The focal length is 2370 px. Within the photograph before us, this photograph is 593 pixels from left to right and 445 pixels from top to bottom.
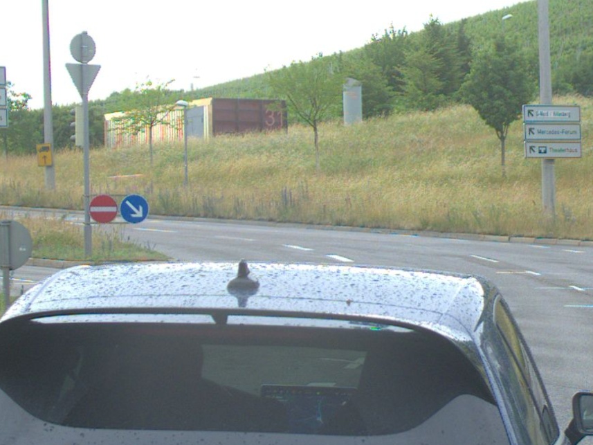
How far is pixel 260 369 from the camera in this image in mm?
4994

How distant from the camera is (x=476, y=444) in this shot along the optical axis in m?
5.00

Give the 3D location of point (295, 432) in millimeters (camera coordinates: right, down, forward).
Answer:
(-2, 441, 5015)

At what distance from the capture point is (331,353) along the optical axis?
5.05 m

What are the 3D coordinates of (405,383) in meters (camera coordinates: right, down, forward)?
(0.23, 0.34, 5.09)

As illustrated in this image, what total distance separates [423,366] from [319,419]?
0.28 metres

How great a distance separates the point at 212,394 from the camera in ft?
16.8

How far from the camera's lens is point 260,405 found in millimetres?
5003

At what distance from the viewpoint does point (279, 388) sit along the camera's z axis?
5083 millimetres

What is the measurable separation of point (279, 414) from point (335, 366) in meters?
0.20

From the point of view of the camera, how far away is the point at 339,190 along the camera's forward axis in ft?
260

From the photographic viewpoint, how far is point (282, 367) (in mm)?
5118

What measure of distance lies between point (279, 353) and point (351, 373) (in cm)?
16

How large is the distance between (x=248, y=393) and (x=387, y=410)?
0.30 m

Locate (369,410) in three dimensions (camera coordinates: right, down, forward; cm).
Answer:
(16, 40, 506)

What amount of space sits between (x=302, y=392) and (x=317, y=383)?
112mm

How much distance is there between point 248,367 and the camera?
5091 millimetres
